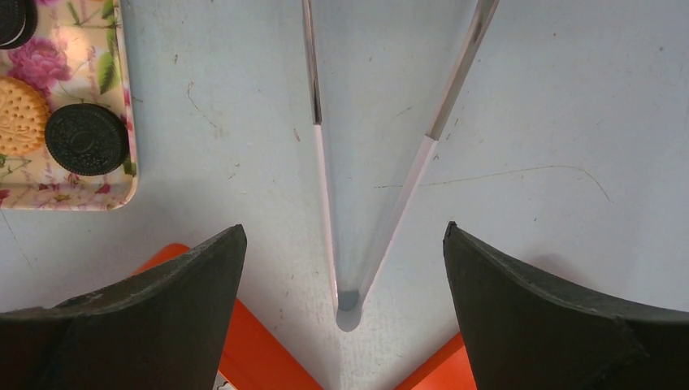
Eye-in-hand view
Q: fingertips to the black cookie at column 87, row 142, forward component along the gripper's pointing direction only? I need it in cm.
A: 8.0cm more.
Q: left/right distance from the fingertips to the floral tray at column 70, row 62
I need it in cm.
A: 17.0cm to the left to line up with the floral tray at column 70, row 62.
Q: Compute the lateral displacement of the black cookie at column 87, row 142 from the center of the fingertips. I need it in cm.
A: Something like 16.0cm to the left.
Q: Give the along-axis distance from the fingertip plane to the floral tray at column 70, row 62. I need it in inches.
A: About 4.6in along the axis.
